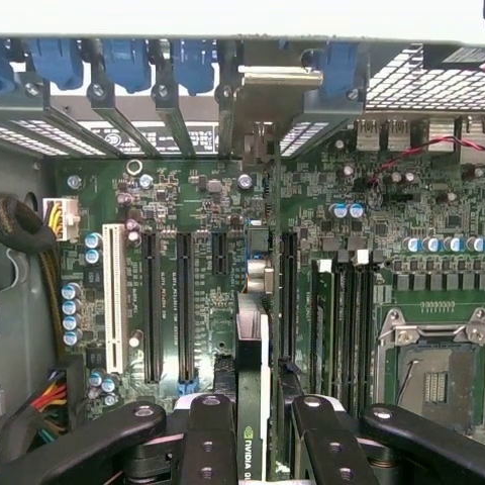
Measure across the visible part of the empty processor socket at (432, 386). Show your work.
Real span ~ 4.6 cm
Endpoints: (400, 385), (472, 388)
Span in the image = sqrt((472 - 400)**2 + (388 - 385)**2) = 72 px
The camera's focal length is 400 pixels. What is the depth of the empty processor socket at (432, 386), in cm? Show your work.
Depth = focal length * real span / span in the image = 400 * 4.6 / 72 = 25.6 cm
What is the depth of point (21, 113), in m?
0.129
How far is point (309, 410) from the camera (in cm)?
10.2
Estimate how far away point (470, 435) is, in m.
0.252
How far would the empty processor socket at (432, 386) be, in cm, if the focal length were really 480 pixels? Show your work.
Depth = focal length * real span / span in the image = 480 * 4.6 / 72 = 30.7 cm
